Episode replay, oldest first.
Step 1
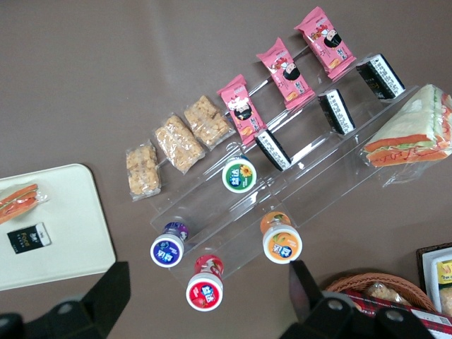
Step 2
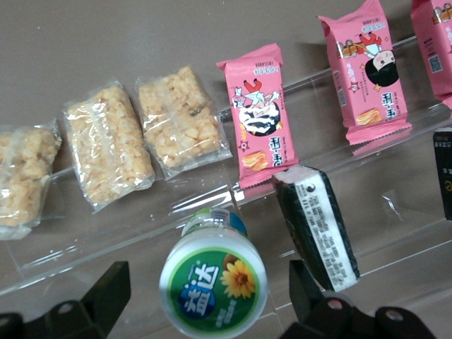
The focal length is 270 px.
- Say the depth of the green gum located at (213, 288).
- Roughly 5.2 in.
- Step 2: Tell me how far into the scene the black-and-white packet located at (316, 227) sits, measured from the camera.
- Its depth is about 6.4 in.
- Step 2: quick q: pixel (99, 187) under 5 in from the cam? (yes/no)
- No
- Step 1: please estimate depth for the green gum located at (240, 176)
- Close to 17.1 in.
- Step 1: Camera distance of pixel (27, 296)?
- 26.3 in from the camera.
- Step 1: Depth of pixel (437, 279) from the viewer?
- Maybe 23.3 in.
